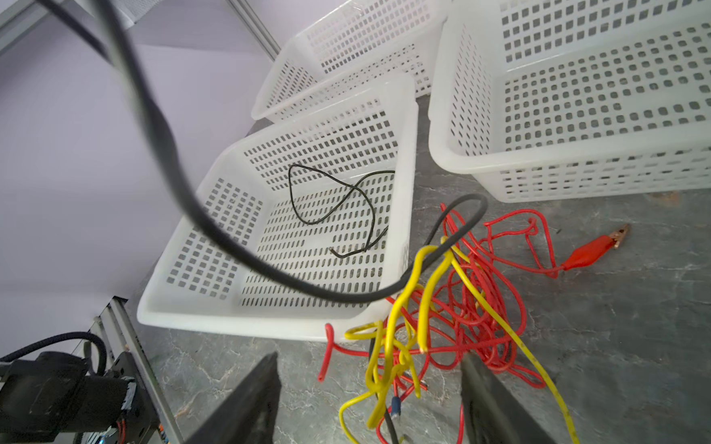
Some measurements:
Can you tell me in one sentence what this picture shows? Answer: A gripper's dark fingers reach toward a tangle of red, yellow and black cables on a grey surface, with white perforated plastic baskets around it.
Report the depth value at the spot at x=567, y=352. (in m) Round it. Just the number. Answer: 0.19
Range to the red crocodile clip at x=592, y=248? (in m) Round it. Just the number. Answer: 0.21
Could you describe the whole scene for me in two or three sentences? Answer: Several white plastic baskets with perforated sides sit on a worn grey surface beside a pale wall, and one of them holds a loose black cable. In front of them is a messy pile of red and yellow cables, with a thick black cable arching across the view. Two blurry dark gripper fingers show at the bottom edge, and some black equipment with a metal rail is at the lower left.
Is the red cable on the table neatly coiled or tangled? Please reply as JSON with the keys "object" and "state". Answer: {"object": "red cable", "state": "tangled"}
